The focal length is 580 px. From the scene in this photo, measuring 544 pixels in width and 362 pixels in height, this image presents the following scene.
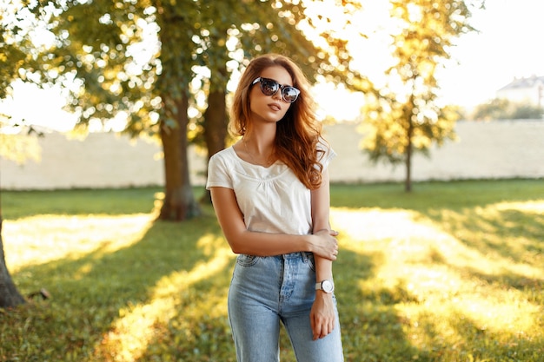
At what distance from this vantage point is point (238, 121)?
2840 millimetres

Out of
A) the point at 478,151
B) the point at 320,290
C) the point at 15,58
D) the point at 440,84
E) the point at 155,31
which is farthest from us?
the point at 478,151

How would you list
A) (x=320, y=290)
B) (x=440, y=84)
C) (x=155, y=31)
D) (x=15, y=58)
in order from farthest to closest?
(x=440, y=84), (x=155, y=31), (x=15, y=58), (x=320, y=290)

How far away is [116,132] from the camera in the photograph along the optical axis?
21953 millimetres

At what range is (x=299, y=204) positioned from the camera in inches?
102

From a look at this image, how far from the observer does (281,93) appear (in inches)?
104

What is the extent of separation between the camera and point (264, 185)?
2.57m

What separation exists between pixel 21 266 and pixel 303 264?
7587 mm

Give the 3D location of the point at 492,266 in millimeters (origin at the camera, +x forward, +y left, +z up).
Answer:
(8078, -3042, -1188)

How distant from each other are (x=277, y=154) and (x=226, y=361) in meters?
2.52

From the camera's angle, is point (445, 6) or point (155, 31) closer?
point (445, 6)

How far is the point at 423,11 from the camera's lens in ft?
17.9

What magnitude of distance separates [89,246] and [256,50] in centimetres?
589

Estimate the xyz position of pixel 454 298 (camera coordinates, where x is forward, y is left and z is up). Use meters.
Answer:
(6.17, -1.92, -1.24)

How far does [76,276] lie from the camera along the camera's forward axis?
8.07 m

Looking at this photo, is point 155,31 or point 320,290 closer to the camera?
point 320,290

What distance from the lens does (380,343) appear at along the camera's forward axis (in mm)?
4773

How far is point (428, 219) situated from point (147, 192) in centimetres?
1291

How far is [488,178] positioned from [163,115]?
2149 centimetres

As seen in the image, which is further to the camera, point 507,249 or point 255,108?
point 507,249

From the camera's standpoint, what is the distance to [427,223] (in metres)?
13.4

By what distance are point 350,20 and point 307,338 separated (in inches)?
134

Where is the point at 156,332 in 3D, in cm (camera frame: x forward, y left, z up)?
(524, 103, -136)
